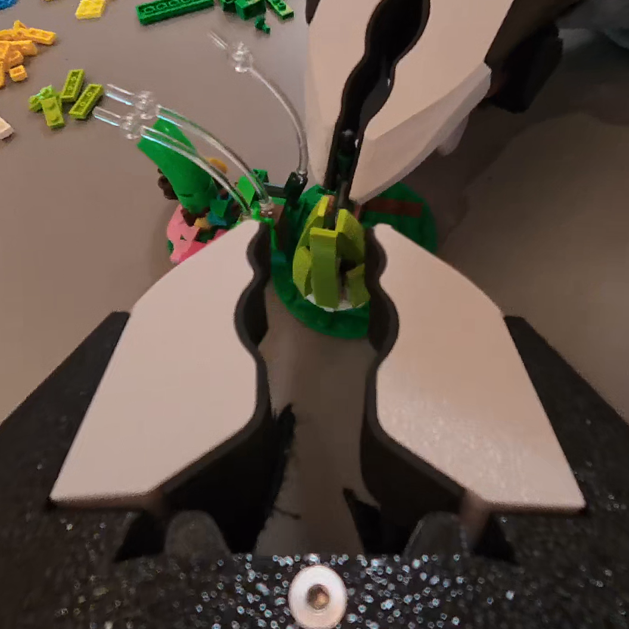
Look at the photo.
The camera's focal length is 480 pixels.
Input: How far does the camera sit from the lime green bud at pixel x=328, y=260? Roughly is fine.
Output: Around 14 centimeters
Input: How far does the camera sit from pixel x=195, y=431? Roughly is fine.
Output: Around 7 centimeters
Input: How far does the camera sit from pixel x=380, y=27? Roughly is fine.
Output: Around 15 centimeters
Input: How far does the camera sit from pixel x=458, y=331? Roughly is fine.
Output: Around 9 centimeters
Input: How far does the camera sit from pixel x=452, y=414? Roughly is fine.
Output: Around 8 centimeters
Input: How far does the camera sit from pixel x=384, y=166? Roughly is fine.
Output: Around 15 centimeters
